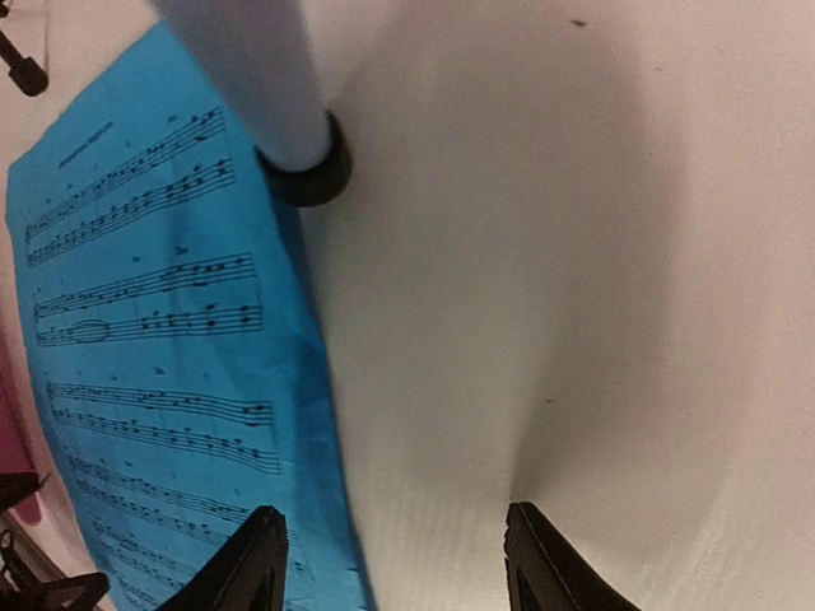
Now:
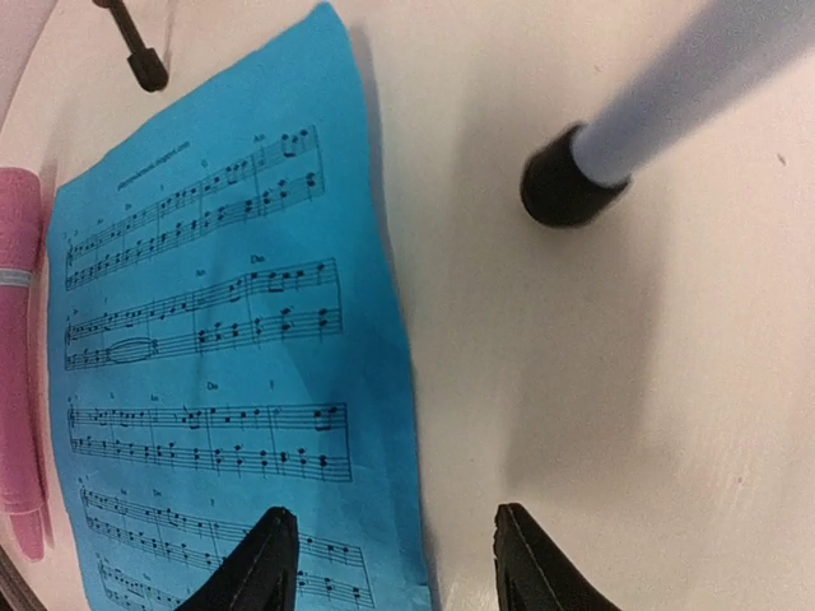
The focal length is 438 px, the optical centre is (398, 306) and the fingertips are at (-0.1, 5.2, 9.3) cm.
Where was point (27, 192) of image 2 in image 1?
out of view
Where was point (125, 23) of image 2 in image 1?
[0, 42]
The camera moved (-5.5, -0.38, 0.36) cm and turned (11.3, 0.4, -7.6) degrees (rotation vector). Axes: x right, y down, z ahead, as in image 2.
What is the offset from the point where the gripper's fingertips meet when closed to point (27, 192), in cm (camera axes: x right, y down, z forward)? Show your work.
Same point in image 1: out of view, so can't triangulate
Depth ≈ 18.3 cm
Right of the camera ≈ -21.3 cm
Down from the camera ≈ -6.5 cm
Offset = (right, down, depth) - fingertips = (-21.3, -6.5, 18.3) - (-0.1, 5.2, 9.3) = (-21.2, -11.7, 9.0) cm
Between the fingers? no
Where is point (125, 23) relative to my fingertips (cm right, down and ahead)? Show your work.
Same point in image 1: (0, 42)
Lens distortion: too large to triangulate
Depth ≈ 14.6 cm
Right of the camera ≈ -12.7 cm
Down from the camera ≈ -13.1 cm
Offset = (right, down, depth) - fingertips = (-12.7, -13.1, 14.6) - (-0.1, 5.2, 9.3) = (-12.6, -18.3, 5.3) cm
Between the fingers? no
